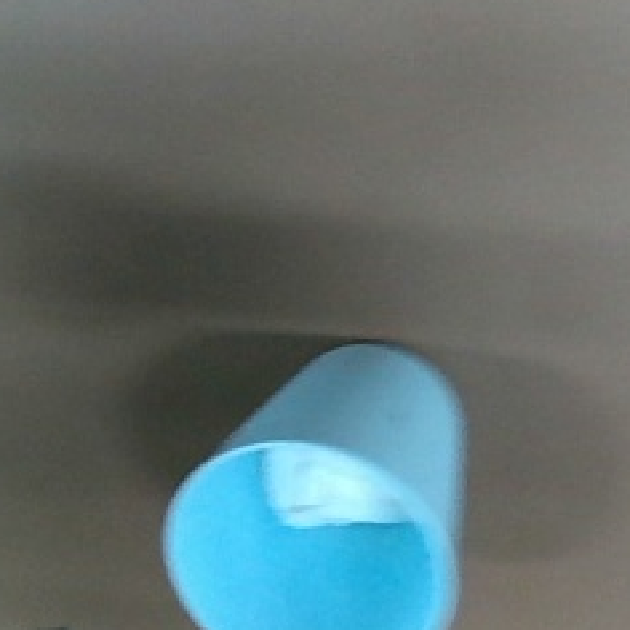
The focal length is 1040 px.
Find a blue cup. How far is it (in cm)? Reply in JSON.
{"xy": [313, 537], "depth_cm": 31.6}
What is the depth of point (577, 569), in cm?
35.7
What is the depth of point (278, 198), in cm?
32.4
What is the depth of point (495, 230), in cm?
31.7
